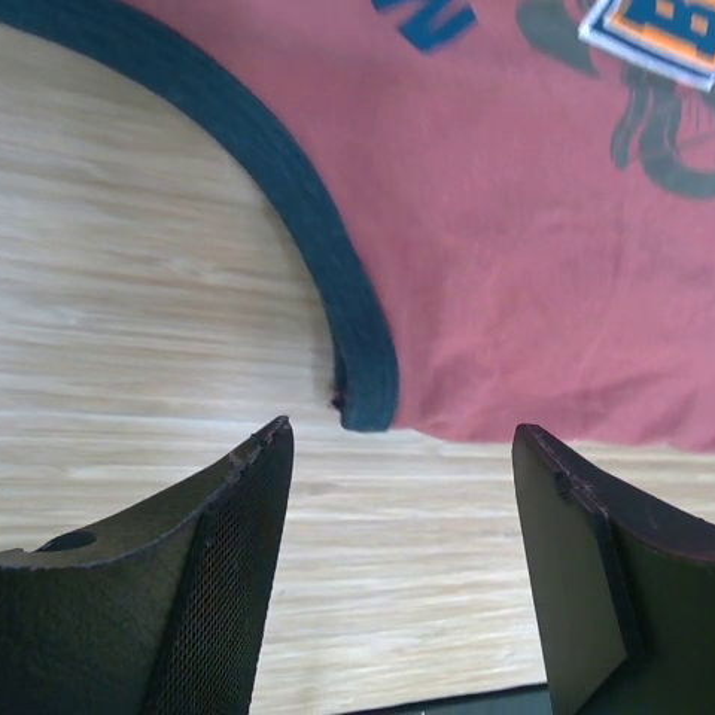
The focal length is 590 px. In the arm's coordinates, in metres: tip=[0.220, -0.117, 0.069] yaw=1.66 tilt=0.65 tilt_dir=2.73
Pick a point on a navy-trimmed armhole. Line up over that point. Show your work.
Navy-trimmed armhole: pixel (112, 33)
Spot straight below the gripper: (350, 365)
Error right in the image ≈ -0.061 m
Error up in the image ≈ 0.098 m
Image right, in the arm's axes = (cos(yaw), sin(yaw)) = (cos(1.66), sin(1.66)) = (-0.089, 0.996)
Image up, in the arm's axes = (-sin(yaw), cos(yaw)) = (-0.996, -0.089)
Move = error right × image right + error up × image up = -0.061 × (-0.089, 0.996) + 0.098 × (-0.996, -0.089) = (-0.092, -0.069) m
New position = tip + move = (0.220, -0.117) + (-0.092, -0.069) = (0.128, -0.186) m
Distance to move = √((-0.092)² + (-0.069)²) = 0.115 m
Lined up before moving (within 0.02 m)? 0.115 ≥ 0.02, so no
